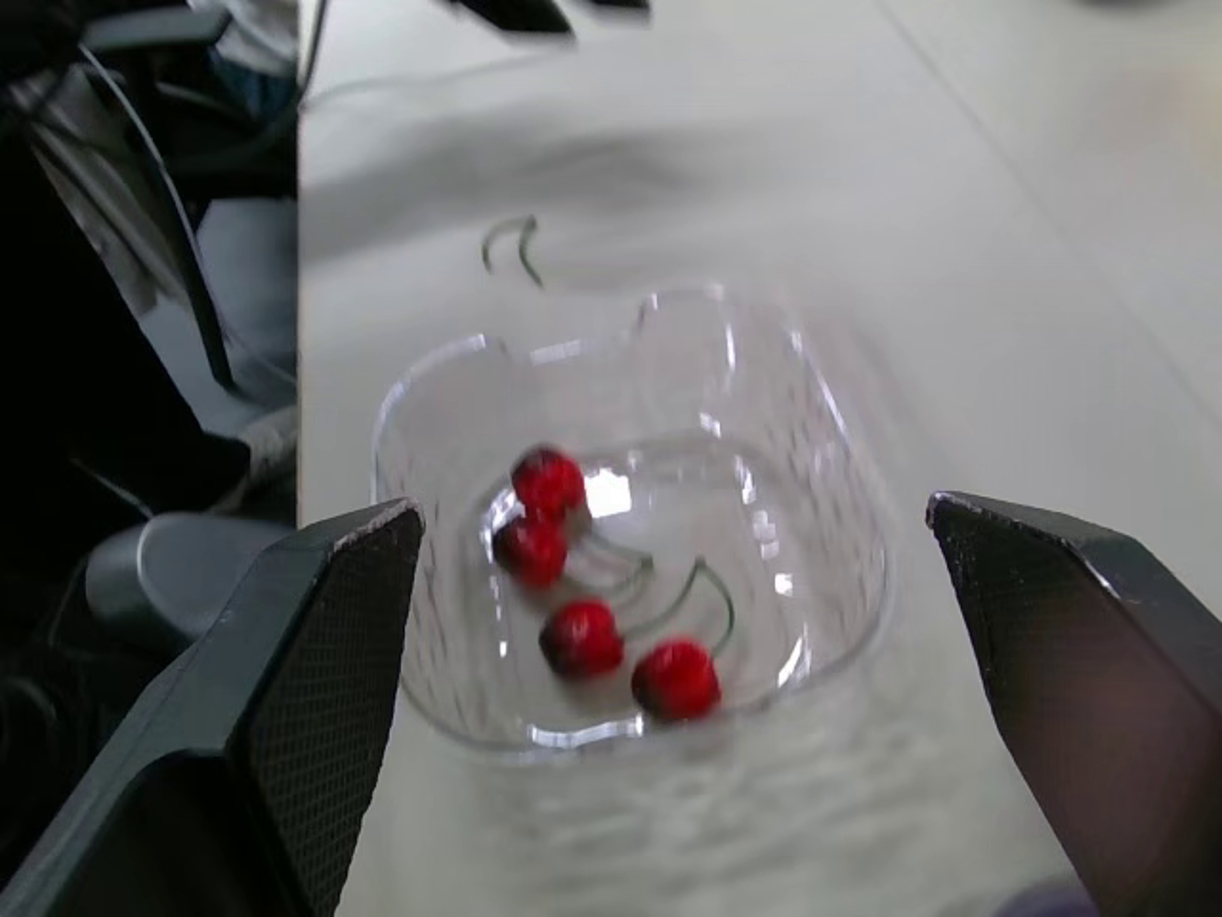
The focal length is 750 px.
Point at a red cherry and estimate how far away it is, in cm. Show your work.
Location: (579, 640)
Edge pixels: (545, 654), (616, 627)
Span in pixels = √((616 - 545)² + (654 - 627)²) = 76 px
Physical span ≈ 2.9 cm
Distance from the camera = focal length × physical span / span in pixels = 750 × 2.9 / 76 = 28.6 cm
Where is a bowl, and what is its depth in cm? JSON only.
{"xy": [697, 419], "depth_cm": 33.7}
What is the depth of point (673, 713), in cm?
26.0
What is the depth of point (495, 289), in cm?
39.0
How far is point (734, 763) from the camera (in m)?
0.265
